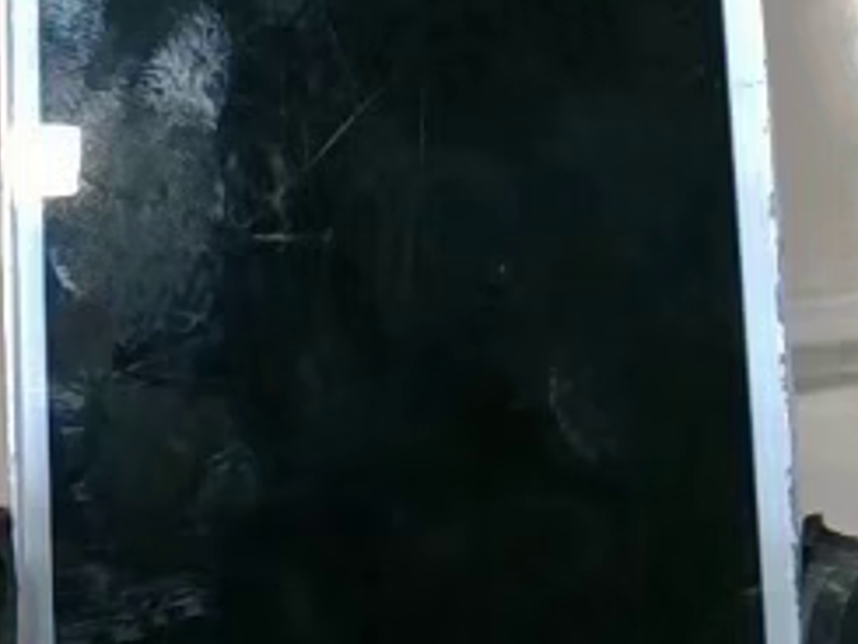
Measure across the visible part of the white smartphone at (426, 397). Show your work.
True size ≈ 5.3 cm
Endpoints: (10, 409), (787, 388)
Size in the image = √((787 - 10)² + (409 - 388)²) = 777 px
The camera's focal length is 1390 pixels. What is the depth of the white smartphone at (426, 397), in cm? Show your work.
Distance = focal length × true size / size in the image = 1390 × 5.3 / 777 = 9.5 cm
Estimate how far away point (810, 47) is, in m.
0.11
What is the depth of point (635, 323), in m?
0.09
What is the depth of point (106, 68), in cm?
9.5
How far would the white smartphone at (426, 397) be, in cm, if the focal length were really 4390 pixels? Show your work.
Distance = focal length × true size / size in the image = 4390 × 5.3 / 777 = 29.9 cm
